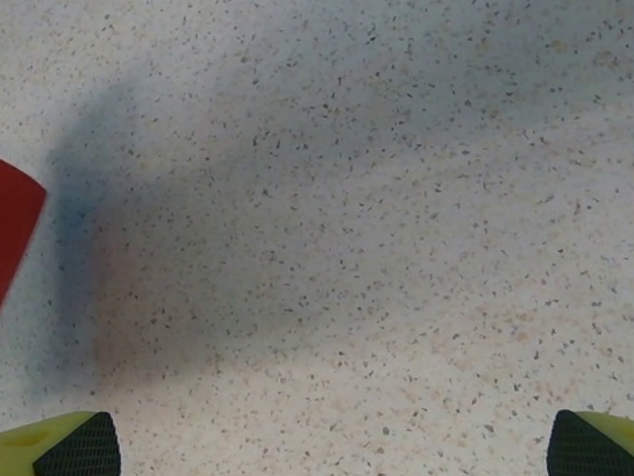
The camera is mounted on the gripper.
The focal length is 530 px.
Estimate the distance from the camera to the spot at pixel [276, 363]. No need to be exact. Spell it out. twelve inches
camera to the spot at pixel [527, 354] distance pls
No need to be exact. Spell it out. nine inches
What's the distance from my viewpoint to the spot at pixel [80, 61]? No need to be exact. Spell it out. fifteen inches
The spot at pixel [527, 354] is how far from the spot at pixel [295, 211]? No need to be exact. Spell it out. five inches
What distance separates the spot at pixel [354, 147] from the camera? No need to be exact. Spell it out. eleven inches
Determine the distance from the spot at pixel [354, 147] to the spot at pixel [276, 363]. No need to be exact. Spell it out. five inches
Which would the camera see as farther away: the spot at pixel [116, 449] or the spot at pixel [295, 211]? the spot at pixel [295, 211]
